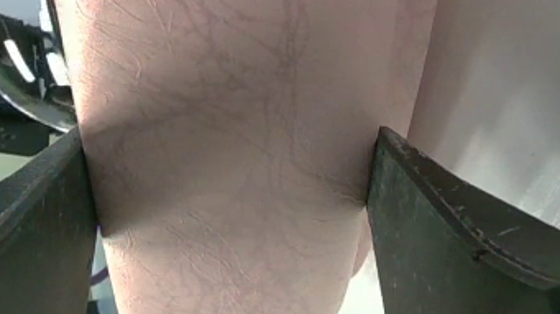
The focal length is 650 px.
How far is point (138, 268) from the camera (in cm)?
14.5
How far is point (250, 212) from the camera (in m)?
0.14
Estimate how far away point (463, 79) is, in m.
0.15
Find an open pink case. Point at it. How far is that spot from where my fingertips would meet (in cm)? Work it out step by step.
Where the fingertips would meet: at (235, 135), depth ≈ 14.9 cm
Open pink case: at (234, 76), depth ≈ 12.2 cm
Forward = object depth - fingertip depth = 12.2 - 14.9 = -2.7 cm
Right of the fingertips ≈ 0.0 cm
Down from the fingertips ≈ -1.4 cm
Straight-line distance = √(forward² + right² + down²) = √((-2.7)² + 0.0² + (-1.4)²) = 3.0 cm
